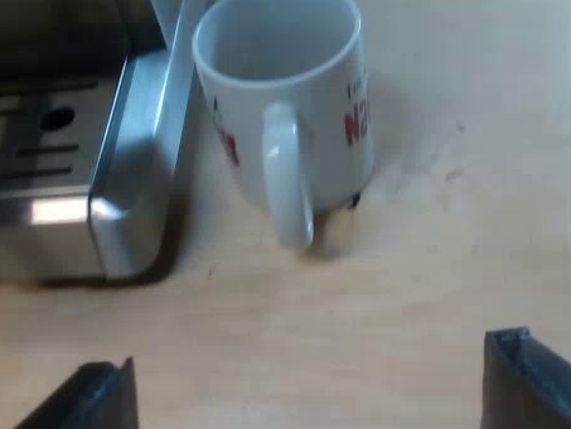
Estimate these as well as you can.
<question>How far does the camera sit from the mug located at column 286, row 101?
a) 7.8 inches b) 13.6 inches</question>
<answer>b) 13.6 inches</answer>
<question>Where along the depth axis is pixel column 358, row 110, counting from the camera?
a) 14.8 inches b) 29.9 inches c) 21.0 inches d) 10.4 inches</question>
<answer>a) 14.8 inches</answer>
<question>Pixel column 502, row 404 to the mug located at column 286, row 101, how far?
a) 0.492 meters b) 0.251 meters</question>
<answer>b) 0.251 meters</answer>
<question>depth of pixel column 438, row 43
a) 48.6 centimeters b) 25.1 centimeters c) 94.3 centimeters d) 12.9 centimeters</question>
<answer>a) 48.6 centimeters</answer>
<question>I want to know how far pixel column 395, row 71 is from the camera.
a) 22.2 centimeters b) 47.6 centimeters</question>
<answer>b) 47.6 centimeters</answer>
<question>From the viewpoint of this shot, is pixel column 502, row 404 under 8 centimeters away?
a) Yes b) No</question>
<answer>b) No</answer>
